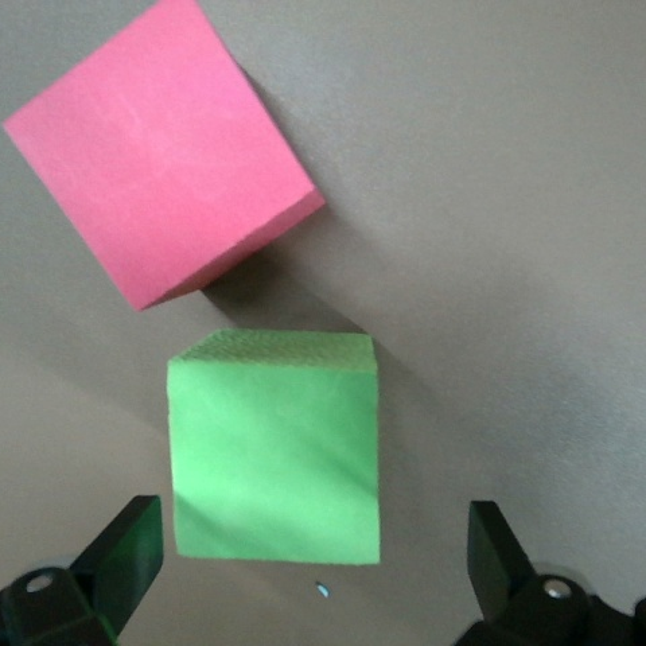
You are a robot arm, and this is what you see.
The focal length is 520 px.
(1) Treating the image as a 2D array with row 0 at the bottom, is the green block located at (273,411) in a lower-numbered row than the pink block located at (154,144)?
Options: yes | no
Solution: yes
(2) Seen from the camera, does reaching the pink block located at (154,144) from its right put the hand between the green block located at (273,411) and the pink block located at (154,144)?
Options: yes | no
Solution: yes
(3) If the green block located at (273,411) were packed so it is in the same image column as the pink block located at (154,144), would that mean pushing it left?
Options: no | yes
Solution: yes
